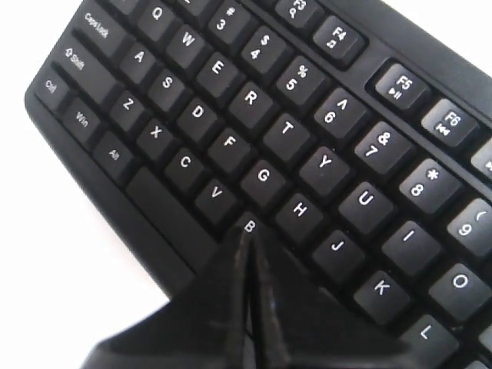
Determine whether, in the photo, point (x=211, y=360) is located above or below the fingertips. In the photo, point (x=211, y=360) is below the fingertips.
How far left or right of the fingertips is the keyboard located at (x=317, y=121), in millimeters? About 25 millimeters right.
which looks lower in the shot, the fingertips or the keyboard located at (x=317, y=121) In the shot, the fingertips appear lower than the keyboard located at (x=317, y=121).
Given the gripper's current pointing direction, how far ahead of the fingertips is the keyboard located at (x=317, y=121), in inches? 1.4 inches along the approach axis.
